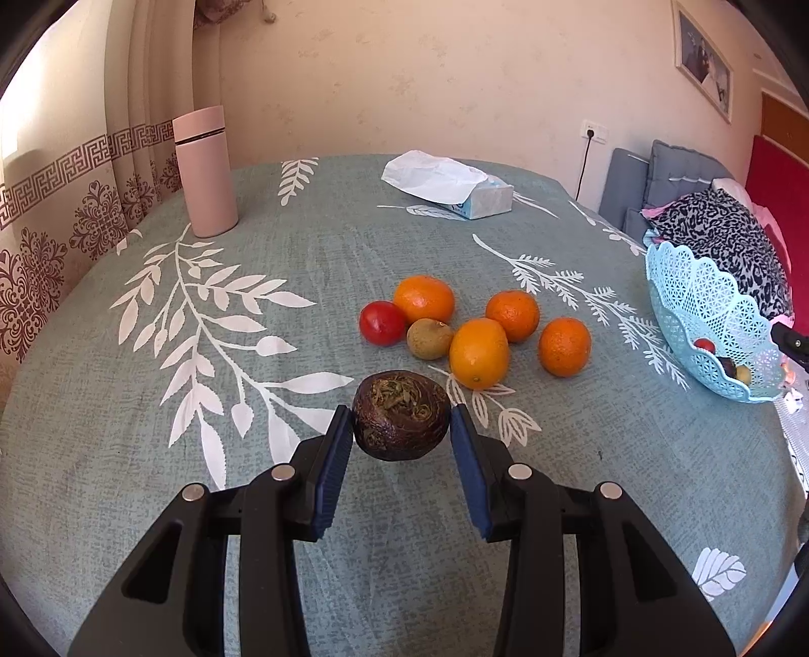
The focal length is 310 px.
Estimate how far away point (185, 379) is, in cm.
16.8
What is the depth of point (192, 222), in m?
0.308
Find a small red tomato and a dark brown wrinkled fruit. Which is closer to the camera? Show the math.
Small red tomato: pixel (383, 322), depth ≈ 19.3 cm
Dark brown wrinkled fruit: pixel (400, 409), depth ≈ 11.3 cm
Comparison: 11.3 < 19.3
Closer to the camera: dark brown wrinkled fruit
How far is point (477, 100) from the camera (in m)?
0.897
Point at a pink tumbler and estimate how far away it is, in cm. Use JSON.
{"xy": [203, 160], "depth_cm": 25.9}
